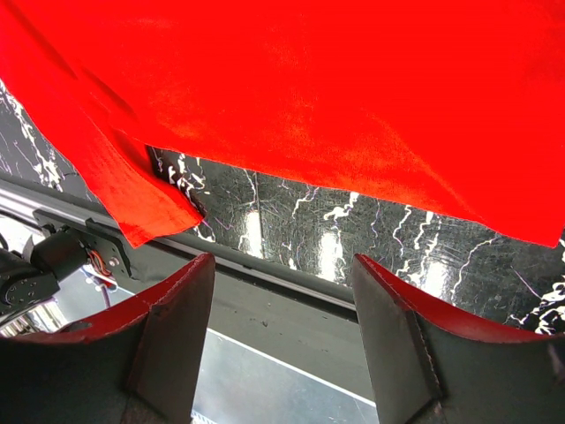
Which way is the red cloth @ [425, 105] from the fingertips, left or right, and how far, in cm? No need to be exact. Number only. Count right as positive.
+8
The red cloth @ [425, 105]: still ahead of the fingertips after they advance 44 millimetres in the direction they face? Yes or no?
yes
